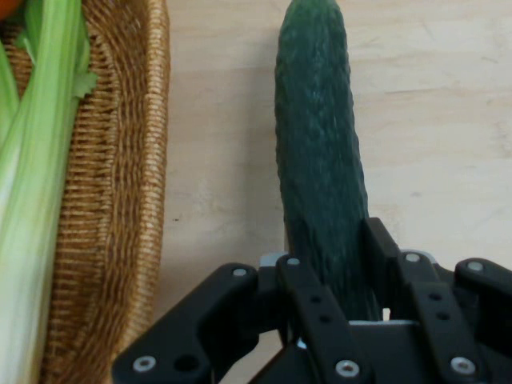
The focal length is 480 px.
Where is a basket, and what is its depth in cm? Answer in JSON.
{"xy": [109, 243], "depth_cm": 27.9}
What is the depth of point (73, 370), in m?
0.259
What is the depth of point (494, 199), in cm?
28.8
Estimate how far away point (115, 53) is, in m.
0.315
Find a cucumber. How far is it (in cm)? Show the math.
Position in the image: (324, 198)
Opposite edges: (278, 167), (359, 157)
Size in pixels = sqrt((359 - 278)^2 + (167 - 157)^2) = 82 px
Physical size: about 3.4 cm
Distance from the camera = focal length * physical size / size in pixels = 480 * 3.4 / 82 = 19.9 cm
